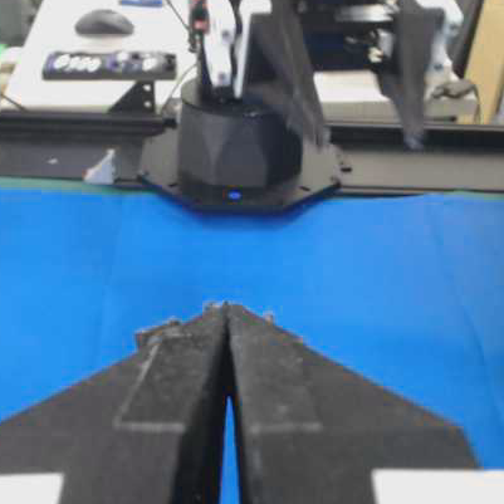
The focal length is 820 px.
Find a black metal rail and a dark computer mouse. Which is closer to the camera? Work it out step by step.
Black metal rail: pixel (30, 116), depth ≈ 95.8 cm
Dark computer mouse: pixel (106, 21), depth ≈ 136.0 cm
Comparison: 95.8 < 136.0
Closer to the camera: black metal rail
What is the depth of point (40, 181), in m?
0.834
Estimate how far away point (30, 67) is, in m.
1.255
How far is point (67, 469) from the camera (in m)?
0.073
